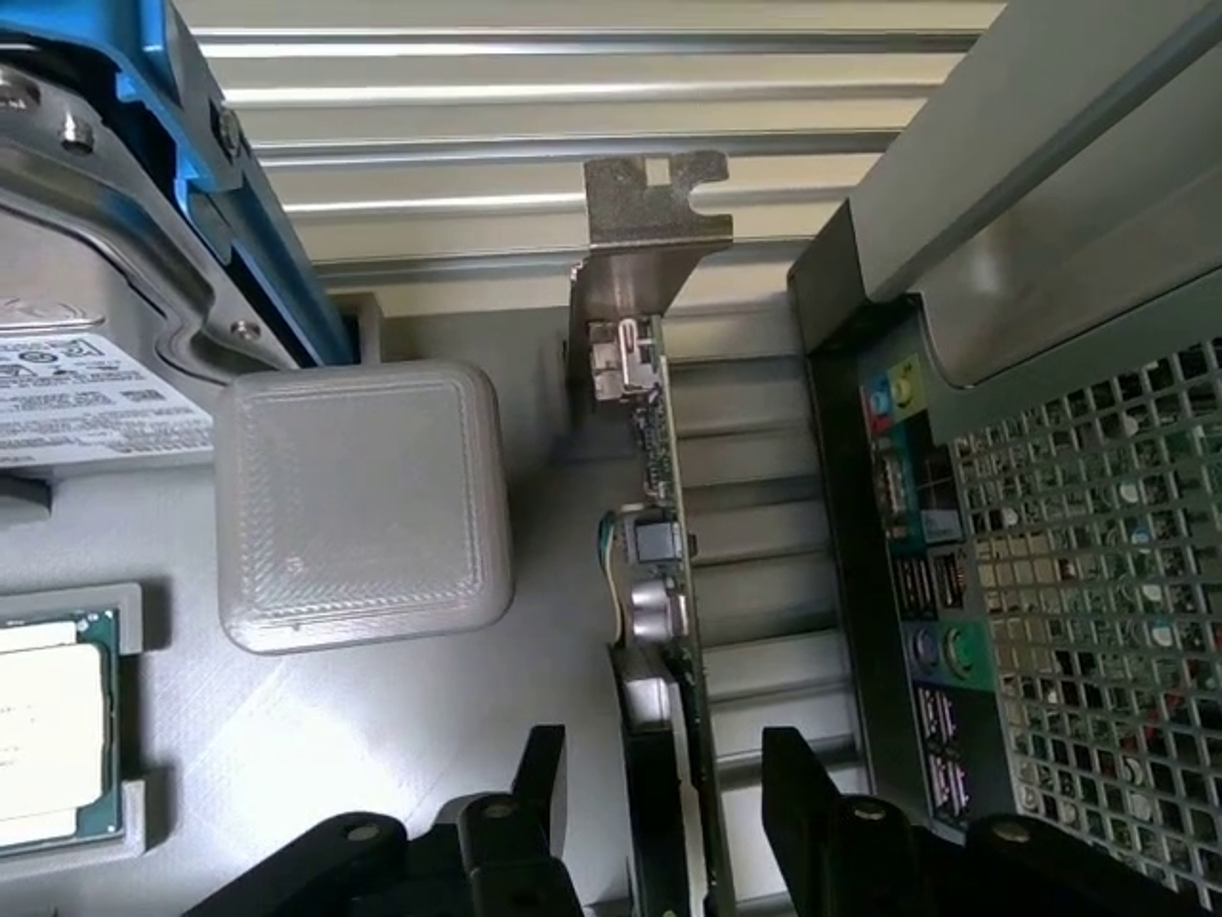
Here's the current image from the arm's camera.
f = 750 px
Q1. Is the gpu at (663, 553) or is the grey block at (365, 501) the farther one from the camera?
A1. The more distant is the gpu.

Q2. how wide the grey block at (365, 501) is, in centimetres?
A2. Roughly 2.8 centimetres.

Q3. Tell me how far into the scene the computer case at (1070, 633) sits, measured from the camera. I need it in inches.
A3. Depth: 5.8 inches.

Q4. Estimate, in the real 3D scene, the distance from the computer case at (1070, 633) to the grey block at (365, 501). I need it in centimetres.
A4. I get 14.2 centimetres.

